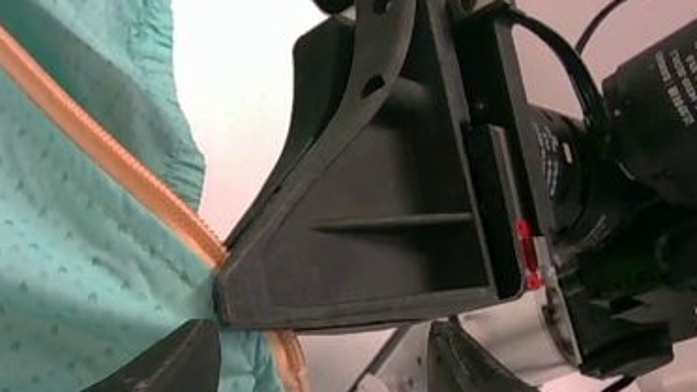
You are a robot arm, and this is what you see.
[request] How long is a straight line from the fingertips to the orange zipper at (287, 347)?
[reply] 3.6cm.
